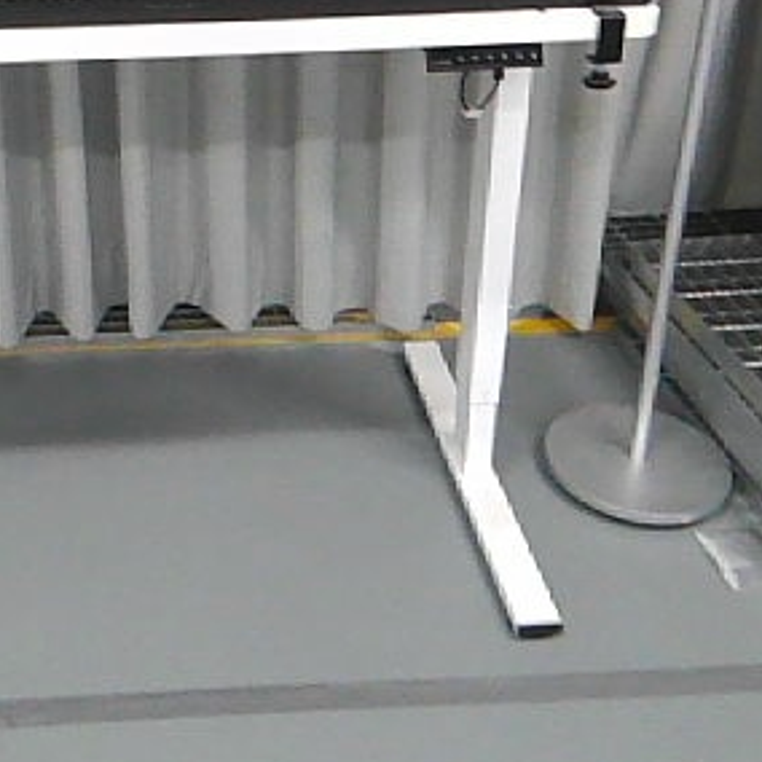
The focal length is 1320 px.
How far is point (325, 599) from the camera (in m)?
1.851
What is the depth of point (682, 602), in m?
1.846
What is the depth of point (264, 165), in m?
2.295
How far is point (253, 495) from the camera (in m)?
1.995
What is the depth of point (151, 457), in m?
2.068
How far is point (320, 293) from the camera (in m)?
2.362
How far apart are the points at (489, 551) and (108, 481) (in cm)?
58.3
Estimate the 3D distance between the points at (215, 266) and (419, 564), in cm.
65.2
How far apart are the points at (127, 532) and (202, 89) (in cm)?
72.4
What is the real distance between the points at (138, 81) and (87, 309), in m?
0.432
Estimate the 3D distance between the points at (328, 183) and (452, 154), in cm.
22.6
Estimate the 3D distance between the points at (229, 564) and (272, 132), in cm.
75.7
